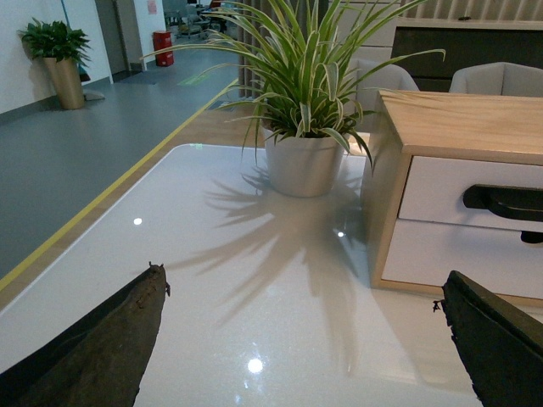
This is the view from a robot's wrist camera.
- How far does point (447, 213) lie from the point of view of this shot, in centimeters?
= 38.3
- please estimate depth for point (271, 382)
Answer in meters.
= 0.353
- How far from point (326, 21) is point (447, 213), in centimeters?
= 34.6
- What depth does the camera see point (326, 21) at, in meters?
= 0.522
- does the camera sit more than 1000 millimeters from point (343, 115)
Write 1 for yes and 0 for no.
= 0
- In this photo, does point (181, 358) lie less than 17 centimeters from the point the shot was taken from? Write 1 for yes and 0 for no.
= 0
